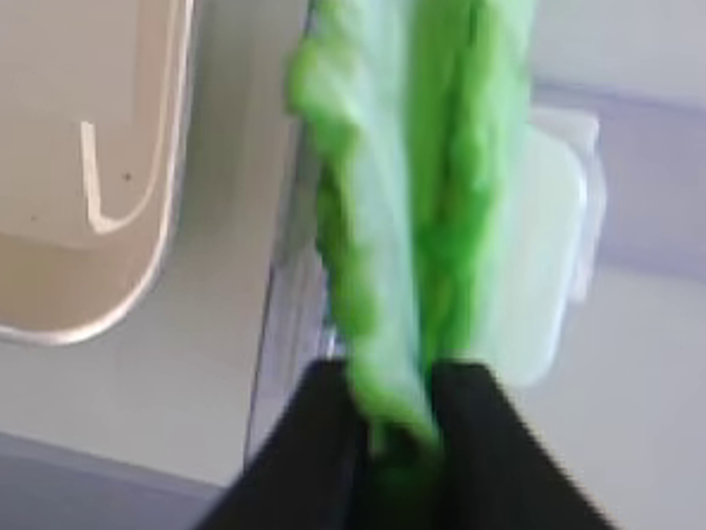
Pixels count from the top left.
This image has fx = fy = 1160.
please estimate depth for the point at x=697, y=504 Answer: 9.5 inches
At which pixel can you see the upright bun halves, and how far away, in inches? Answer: I can't spot any upright bun halves.
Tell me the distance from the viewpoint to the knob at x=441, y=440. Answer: I can't answer that: there isn't a knob in the photo.
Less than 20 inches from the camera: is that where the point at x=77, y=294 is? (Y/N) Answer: Y
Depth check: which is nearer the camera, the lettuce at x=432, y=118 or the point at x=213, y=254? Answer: the lettuce at x=432, y=118
